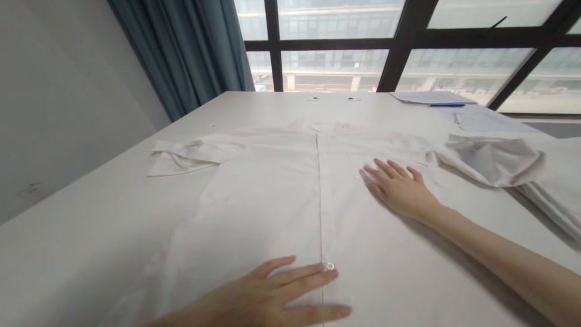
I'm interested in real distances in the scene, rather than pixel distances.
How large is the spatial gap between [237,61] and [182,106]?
0.572 meters

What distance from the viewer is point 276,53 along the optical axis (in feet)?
3.849

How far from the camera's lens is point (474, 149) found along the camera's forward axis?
457 mm

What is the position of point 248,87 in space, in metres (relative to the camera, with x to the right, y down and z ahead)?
(-0.279, -0.689, 1.234)

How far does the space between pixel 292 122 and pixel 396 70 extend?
1.086 metres

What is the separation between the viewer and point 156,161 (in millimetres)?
466

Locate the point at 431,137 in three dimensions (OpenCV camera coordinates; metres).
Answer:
(0.408, -0.101, 0.534)

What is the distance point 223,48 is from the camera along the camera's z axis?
3.483 feet

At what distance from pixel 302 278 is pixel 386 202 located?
0.666 ft

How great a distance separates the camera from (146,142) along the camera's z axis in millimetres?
573

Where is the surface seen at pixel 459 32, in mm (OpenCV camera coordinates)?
(962, -988, 981)

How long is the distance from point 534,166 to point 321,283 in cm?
44.7

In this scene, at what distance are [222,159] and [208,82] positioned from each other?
1111mm

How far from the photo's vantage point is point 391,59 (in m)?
1.140

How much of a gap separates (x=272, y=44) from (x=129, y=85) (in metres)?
0.983

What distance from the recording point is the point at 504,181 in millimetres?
351

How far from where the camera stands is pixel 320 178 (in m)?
0.412

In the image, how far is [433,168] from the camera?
0.425 metres
